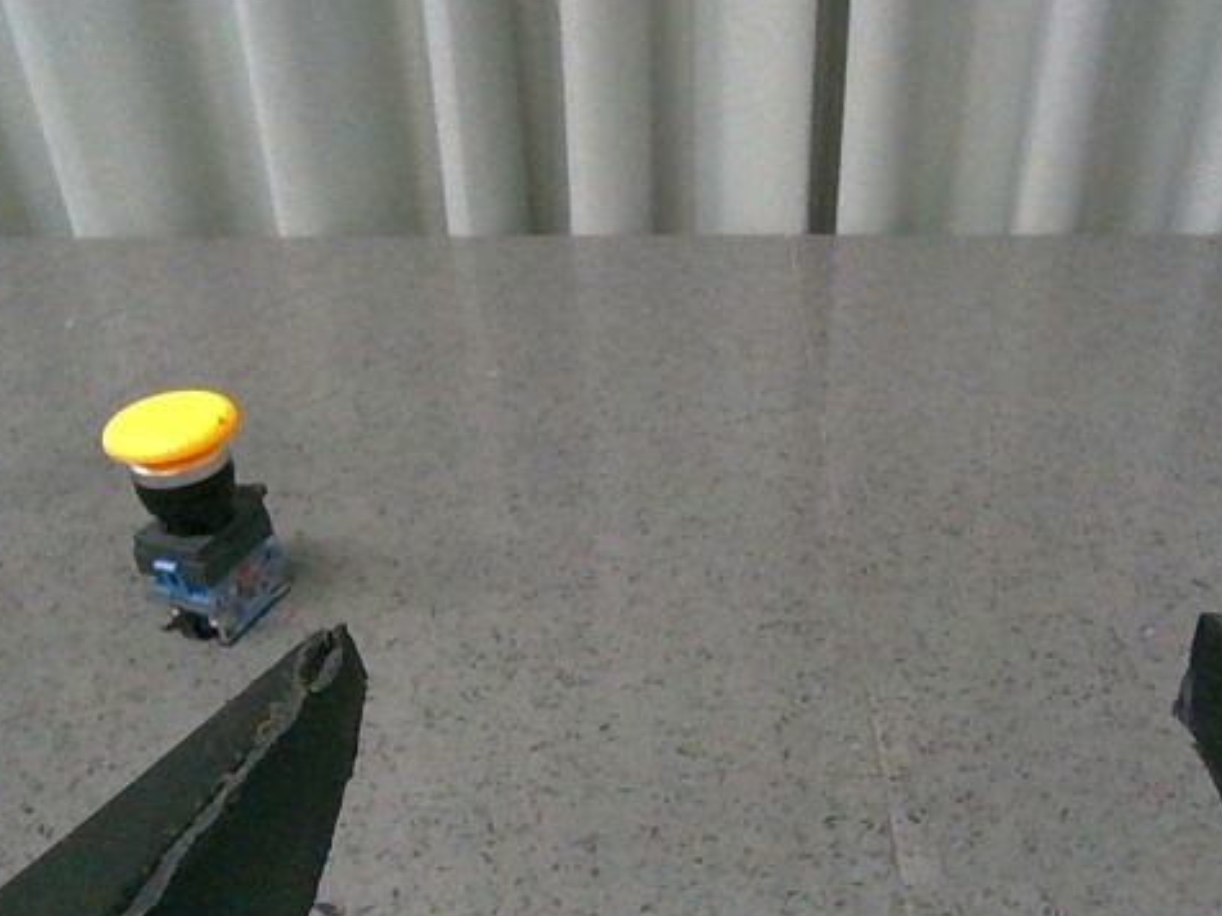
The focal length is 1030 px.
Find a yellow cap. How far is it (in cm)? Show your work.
Location: (173, 430)
Endpoints: (104, 430), (232, 430)
Size in pixels = 232 - 104 = 128 px
Real size ≈ 3.9 cm
Depth = focal length * real size / size in pixels = 1030 * 3.9 / 128 = 31.4 cm
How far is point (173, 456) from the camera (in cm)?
30.7
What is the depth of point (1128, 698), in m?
0.32
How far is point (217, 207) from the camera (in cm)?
73.9
